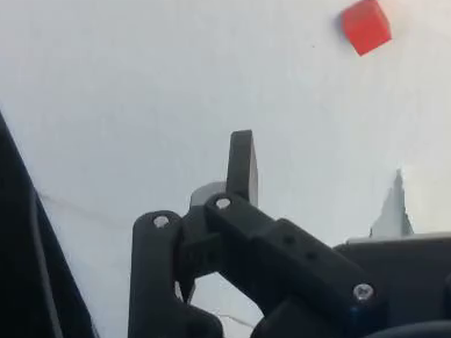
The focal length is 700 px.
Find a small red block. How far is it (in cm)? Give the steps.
Location: (365, 24)
Edge pixels: (352, 5), (376, 47)
Size in pixels = sqrt((376 - 352)^2 + (47 - 5)^2) = 48 px
Physical size ≈ 3.8 cm
Depth = focal length * physical size / size in pixels = 700 * 3.8 / 48 = 55.4 cm
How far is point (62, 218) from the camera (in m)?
0.76
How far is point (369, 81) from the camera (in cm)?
62.1
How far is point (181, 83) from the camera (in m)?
0.63
